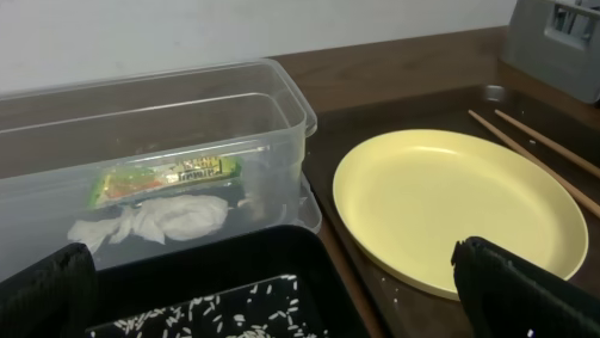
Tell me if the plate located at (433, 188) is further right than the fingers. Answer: yes
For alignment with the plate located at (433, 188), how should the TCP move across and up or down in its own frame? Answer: The sideways and vertical offset from the gripper's axis to the plate located at (433, 188) is 14.4 centimeters right and 13.0 centimeters down.
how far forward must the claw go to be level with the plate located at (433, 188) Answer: The fingertips would draw level with the plate located at (433, 188) after a forward move of 21.2 centimeters.
